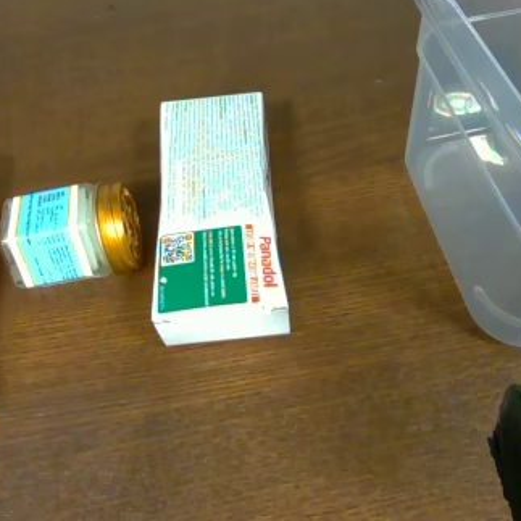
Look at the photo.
Input: Would the white-and-green carton go between two walls 0.9 inches apart?
Output: no
Input: What's the z-distance of the small jar from the camera in inches? A rough figure will do.
Output: I'd say 8 inches.
Input: What distance separates the white-and-green carton from the camera in inches? A rough figure will do.
Output: I'd say 8 inches.
